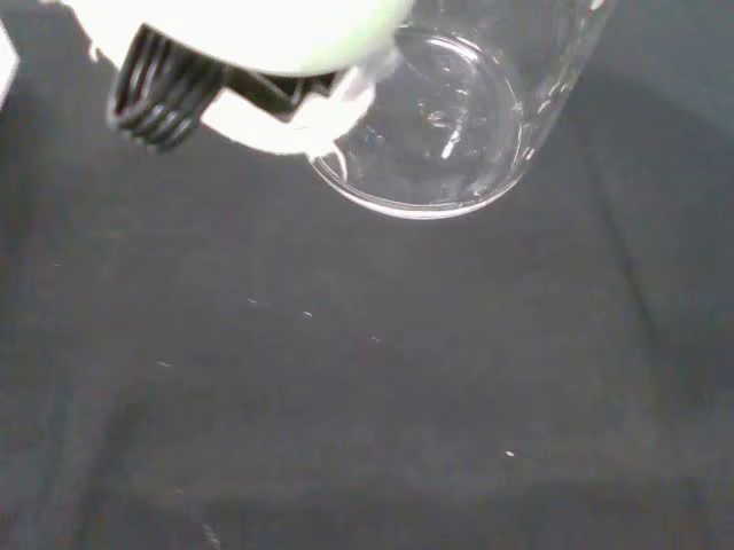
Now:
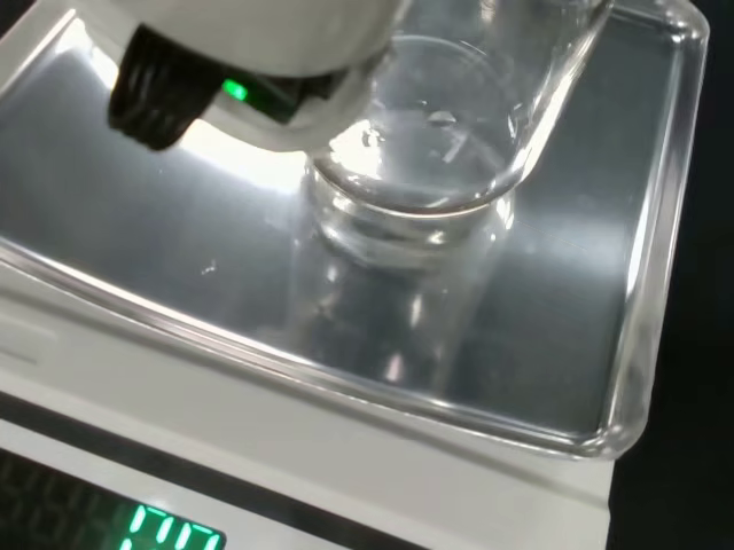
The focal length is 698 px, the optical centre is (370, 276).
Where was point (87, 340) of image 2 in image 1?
out of view
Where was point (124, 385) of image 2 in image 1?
out of view
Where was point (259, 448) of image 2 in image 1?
out of view
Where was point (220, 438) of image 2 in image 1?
out of view
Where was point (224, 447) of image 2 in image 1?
out of view
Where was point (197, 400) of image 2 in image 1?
out of view
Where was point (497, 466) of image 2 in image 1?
out of view
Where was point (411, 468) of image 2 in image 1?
out of view
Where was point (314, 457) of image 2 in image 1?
out of view
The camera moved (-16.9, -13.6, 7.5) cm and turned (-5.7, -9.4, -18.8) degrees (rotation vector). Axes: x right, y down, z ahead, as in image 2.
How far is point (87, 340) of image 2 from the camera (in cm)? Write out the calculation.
In image 1: out of view, so can't triangulate
Depth by eye: about 17.6 cm
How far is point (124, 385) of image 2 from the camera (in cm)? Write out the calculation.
In image 1: out of view, so can't triangulate
Depth by eye: about 17.1 cm
